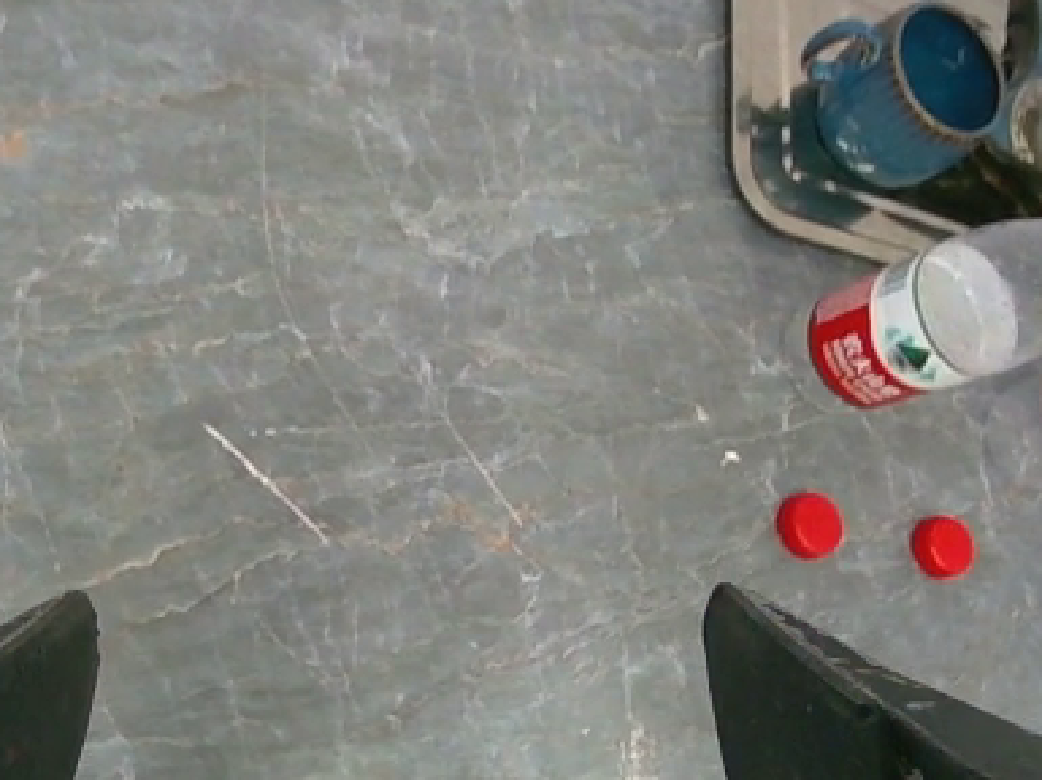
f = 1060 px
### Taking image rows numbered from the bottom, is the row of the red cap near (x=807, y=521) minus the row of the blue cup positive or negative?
negative

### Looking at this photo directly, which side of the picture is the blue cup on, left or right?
right

